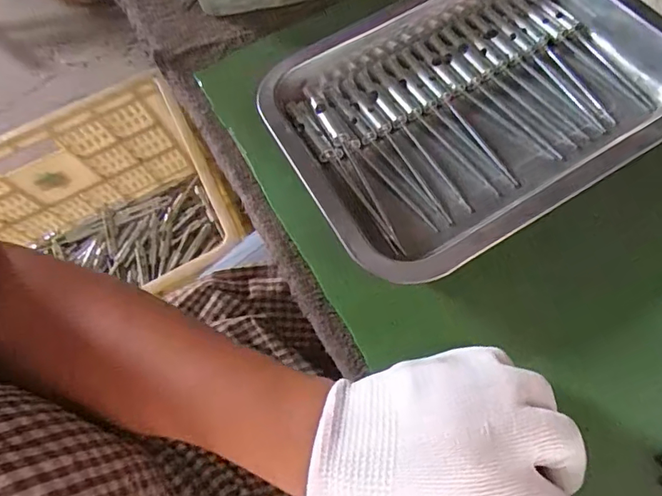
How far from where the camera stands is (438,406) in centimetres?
22.4

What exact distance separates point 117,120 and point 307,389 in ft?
2.393

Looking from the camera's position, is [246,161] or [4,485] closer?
[4,485]

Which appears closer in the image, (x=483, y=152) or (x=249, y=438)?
(x=249, y=438)

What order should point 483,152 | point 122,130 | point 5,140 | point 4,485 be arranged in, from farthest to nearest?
point 122,130 → point 5,140 → point 483,152 → point 4,485

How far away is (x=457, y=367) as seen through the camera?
0.241m

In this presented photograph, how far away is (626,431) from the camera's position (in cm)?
25.7

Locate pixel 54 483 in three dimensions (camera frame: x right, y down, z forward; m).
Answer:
(-0.109, 0.093, 0.210)

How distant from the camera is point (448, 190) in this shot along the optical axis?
0.316 meters

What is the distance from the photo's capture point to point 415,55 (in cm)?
35.5

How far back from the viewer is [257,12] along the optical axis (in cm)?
41.0

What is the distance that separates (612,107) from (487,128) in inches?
3.35

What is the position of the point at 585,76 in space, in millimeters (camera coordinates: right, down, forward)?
(181, -122, 332)

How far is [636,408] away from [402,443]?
0.140 m

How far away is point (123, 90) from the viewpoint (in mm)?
789

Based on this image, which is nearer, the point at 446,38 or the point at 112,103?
the point at 446,38

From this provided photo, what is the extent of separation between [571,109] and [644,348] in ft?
0.536

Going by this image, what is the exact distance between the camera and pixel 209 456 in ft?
1.164

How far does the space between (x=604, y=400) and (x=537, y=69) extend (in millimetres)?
229

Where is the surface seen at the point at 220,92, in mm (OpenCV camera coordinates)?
(-90, -129, 408)

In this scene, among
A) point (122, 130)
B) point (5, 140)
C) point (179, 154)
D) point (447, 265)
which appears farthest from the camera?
point (179, 154)

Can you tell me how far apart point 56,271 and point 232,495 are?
0.597ft

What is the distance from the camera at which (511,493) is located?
205 millimetres
